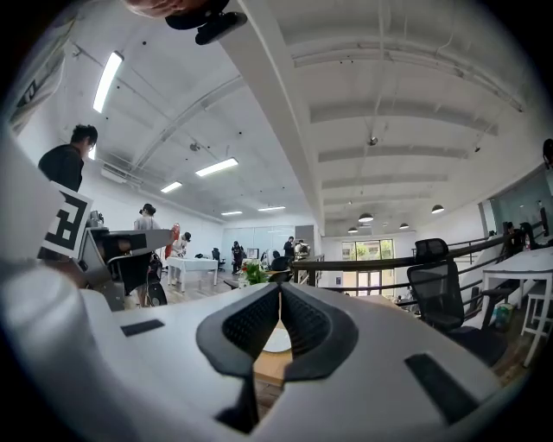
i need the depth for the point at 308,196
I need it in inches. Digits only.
97.3

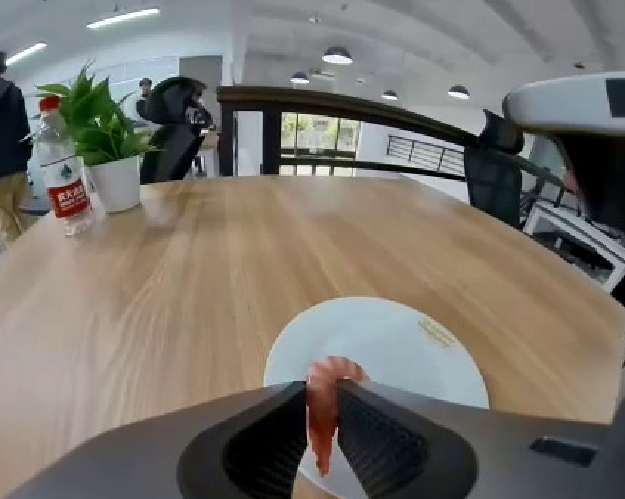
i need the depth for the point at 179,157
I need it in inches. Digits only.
30.4

